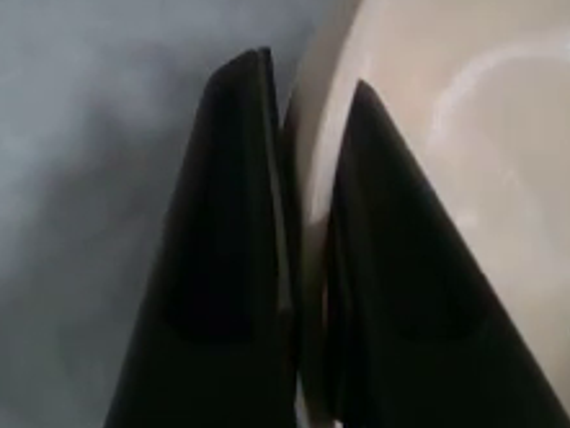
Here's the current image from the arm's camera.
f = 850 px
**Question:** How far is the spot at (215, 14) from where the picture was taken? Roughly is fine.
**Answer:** 27in.

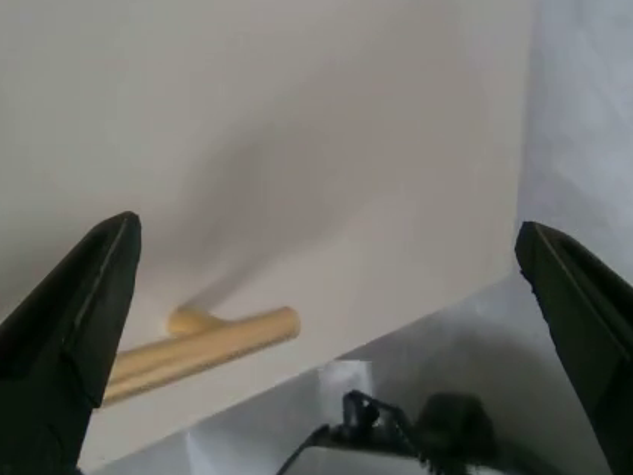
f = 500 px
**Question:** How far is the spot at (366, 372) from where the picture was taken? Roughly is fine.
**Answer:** 32in.

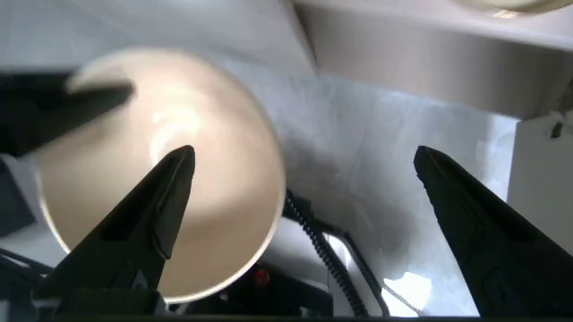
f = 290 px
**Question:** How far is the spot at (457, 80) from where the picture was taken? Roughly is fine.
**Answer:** 22in.

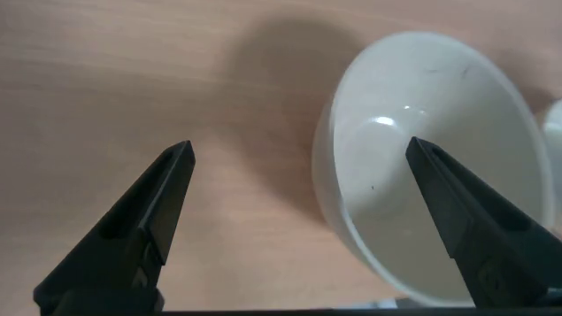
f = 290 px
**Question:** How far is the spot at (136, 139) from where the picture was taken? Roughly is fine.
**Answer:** 6in.

